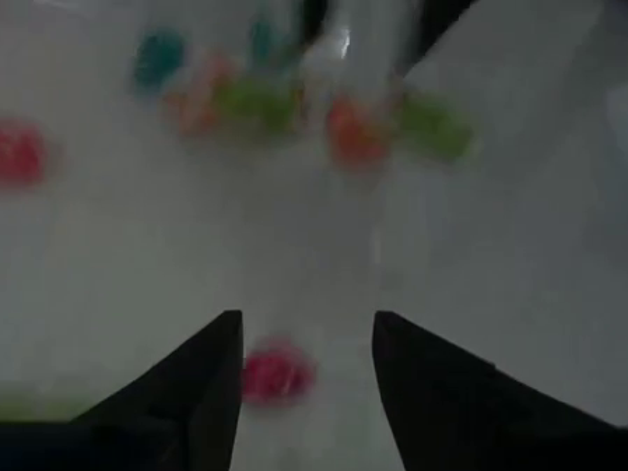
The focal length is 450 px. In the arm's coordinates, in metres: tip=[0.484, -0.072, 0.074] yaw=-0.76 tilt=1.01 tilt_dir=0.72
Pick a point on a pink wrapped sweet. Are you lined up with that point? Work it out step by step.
Pink wrapped sweet: at (276, 376)
Going straight down, the gripper lands at: (276, 418)
Error right in the image ≈ -0.001 m
Error up in the image ≈ 0.014 m
Image right, in the arm's axes = (cos(yaw), sin(yaw)) = (cos(-0.76), sin(-0.76)) = (0.725, -0.689)
Image up, in the arm's axes = (-sin(yaw), cos(yaw)) = (0.689, 0.725)
Move = error right · image right + error up · image up = -0.001 · (0.725, -0.689) + 0.014 · (0.689, 0.725) = (0.009, 0.011) m
New position = tip + move = (0.484, -0.072) + (0.009, 0.011) = (0.493, -0.061) m
Distance to move = √(0.009² + 0.011²) = 0.014 m
Lined up (within 0.02 m)? 0.014 < 0.02, so yes
